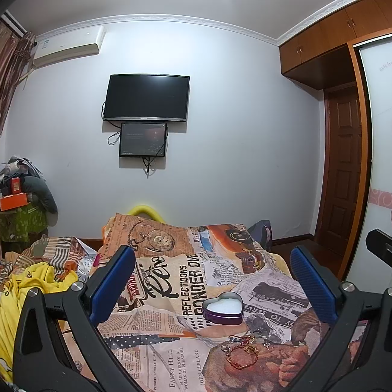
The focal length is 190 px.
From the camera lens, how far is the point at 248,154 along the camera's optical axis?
173.3 centimetres

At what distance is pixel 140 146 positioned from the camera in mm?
1443

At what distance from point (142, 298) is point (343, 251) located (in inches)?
84.96

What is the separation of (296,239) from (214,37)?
2592 millimetres

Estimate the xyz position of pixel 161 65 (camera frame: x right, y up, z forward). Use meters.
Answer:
(-0.347, 1.203, 1.394)

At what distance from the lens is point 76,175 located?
1425mm

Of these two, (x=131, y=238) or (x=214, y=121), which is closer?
(x=131, y=238)

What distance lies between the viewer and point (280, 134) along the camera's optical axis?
1.767 metres

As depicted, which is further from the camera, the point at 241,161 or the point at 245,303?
the point at 241,161

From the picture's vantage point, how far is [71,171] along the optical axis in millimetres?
1406

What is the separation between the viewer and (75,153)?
4.550ft

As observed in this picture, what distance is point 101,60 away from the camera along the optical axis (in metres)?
1.249

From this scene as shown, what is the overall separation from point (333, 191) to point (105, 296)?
7.730ft

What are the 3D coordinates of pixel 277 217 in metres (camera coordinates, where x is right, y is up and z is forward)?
(0.916, -0.244, 1.952)

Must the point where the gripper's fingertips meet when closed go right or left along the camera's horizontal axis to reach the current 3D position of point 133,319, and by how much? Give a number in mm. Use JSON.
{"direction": "left", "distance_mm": 153}

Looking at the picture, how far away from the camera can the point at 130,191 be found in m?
1.565

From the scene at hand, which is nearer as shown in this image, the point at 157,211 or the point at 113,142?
the point at 113,142

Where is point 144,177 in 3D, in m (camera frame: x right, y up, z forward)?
(-0.455, 0.157, 1.571)

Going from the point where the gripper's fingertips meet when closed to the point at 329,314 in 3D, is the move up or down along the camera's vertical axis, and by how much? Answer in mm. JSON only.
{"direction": "down", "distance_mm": 20}

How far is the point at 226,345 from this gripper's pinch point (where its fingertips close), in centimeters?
30.7

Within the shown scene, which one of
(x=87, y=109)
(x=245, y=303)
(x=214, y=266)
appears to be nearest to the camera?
(x=245, y=303)

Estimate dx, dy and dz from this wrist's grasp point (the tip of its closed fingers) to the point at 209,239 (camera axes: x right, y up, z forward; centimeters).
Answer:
(5.9, -19.5, 82.5)

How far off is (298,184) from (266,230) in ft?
2.554

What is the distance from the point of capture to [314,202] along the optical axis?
2.054 m

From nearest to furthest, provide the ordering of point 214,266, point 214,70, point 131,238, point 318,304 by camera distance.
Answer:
point 318,304 < point 214,266 < point 131,238 < point 214,70

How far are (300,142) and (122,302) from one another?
2.205 metres

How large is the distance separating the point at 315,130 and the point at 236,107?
1121 millimetres
